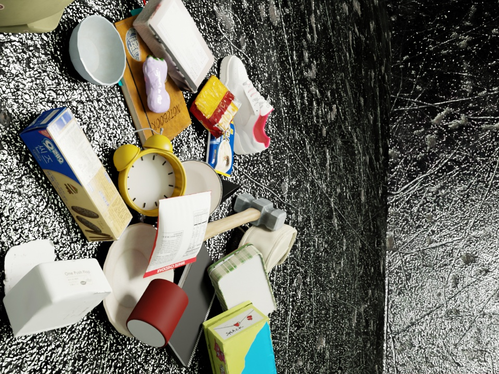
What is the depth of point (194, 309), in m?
0.935
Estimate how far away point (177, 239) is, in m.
0.801
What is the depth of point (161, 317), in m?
0.745
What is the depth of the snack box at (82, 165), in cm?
69.3
